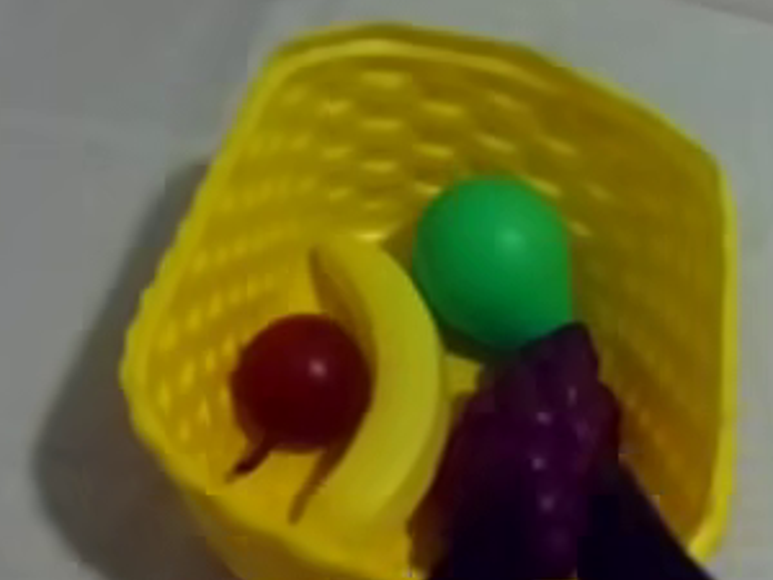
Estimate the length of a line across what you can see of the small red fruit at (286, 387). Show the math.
Real span ≈ 5.1 cm
Endpoints: (236, 405), (365, 361)
Apparent span = sqrt((365 - 236)^2 + (405 - 361)^2) = 136 px
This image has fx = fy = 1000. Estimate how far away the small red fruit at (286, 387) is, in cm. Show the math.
Depth = focal length * real span / apparent span = 1000 * 5.1 / 136 = 37.5 cm
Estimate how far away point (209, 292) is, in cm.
32.4
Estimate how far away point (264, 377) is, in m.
0.35
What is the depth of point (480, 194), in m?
0.40
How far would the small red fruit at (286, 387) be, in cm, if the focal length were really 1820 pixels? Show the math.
Depth = focal length * real span / apparent span = 1820 * 5.1 / 136 = 68.2 cm
